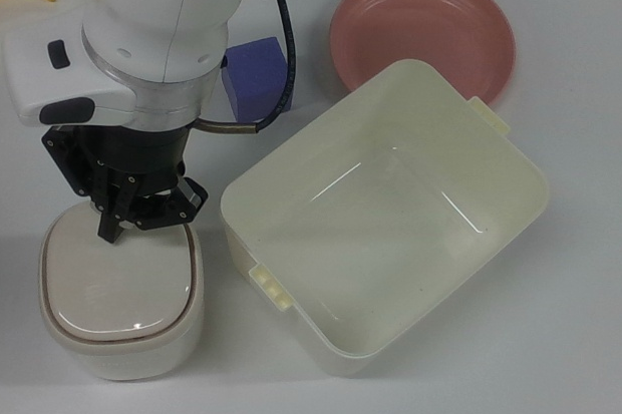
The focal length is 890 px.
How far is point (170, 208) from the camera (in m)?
0.64
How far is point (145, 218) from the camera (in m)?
0.66
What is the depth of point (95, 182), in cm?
65.1
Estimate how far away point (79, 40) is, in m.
0.53
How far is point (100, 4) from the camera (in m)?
0.49
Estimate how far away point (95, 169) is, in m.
0.63
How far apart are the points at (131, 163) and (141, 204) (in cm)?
9.6
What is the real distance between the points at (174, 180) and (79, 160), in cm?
8.5
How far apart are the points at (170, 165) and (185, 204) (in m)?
0.04
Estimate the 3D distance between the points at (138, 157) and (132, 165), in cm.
1.1
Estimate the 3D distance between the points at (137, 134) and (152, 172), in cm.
4.3
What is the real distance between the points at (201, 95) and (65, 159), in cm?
15.9
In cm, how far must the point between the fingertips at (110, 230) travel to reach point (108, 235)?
1.4
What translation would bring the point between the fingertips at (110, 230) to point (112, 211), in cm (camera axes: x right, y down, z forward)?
0.9, -1.8, -4.2
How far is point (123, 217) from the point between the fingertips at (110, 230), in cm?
4.9
